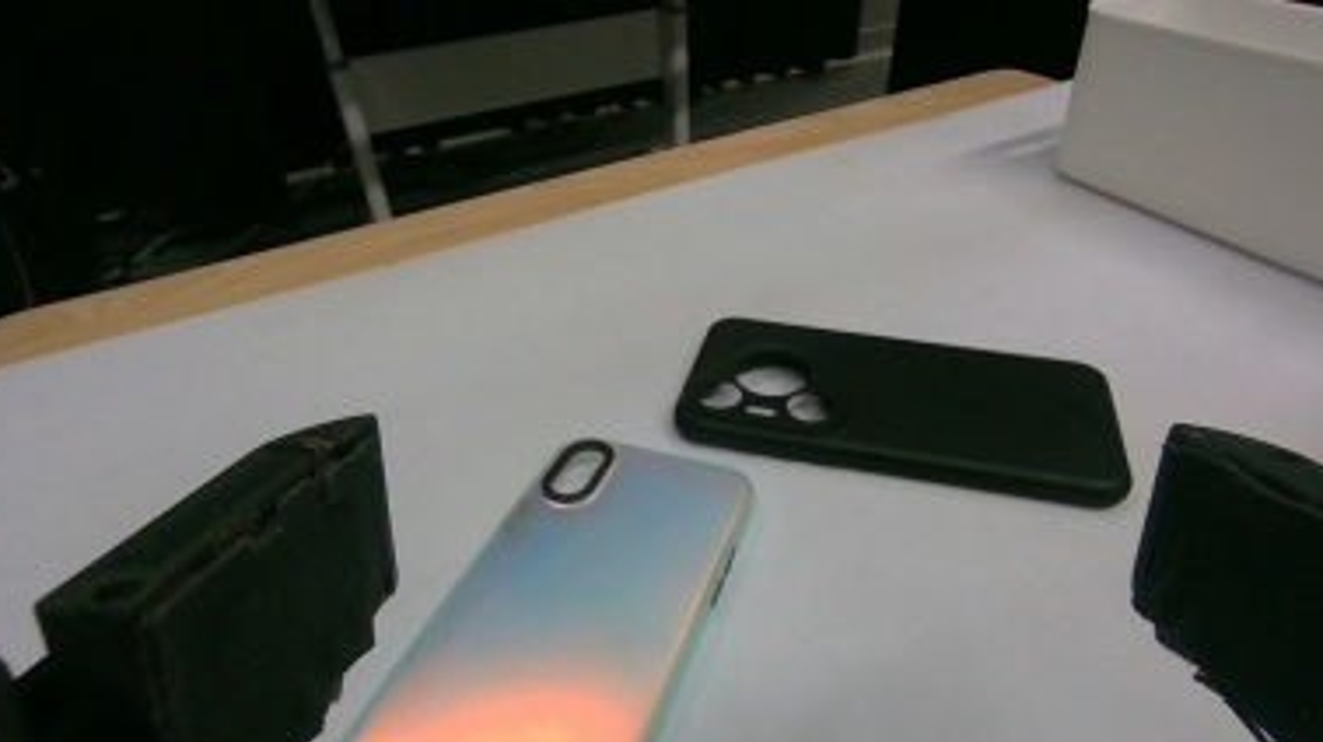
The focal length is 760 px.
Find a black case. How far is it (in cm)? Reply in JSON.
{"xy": [904, 407], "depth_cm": 29.1}
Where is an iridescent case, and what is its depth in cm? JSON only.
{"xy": [565, 666], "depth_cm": 21.3}
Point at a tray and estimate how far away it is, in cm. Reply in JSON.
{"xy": [1265, 141], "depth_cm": 36.5}
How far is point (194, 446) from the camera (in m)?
0.29
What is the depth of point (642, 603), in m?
0.23
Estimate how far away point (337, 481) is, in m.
0.08
